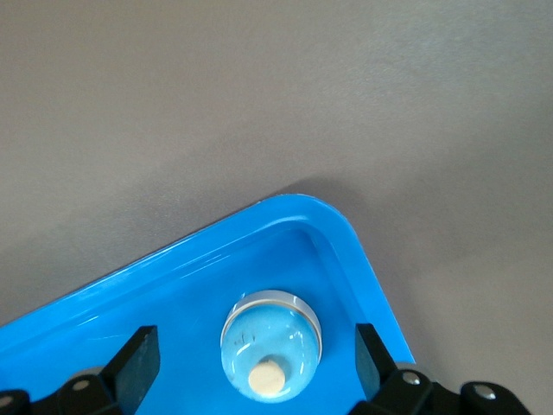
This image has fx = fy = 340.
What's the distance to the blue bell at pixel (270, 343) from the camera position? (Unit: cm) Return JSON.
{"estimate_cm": 18.5}
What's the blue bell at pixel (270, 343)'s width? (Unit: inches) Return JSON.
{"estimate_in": 2.4}
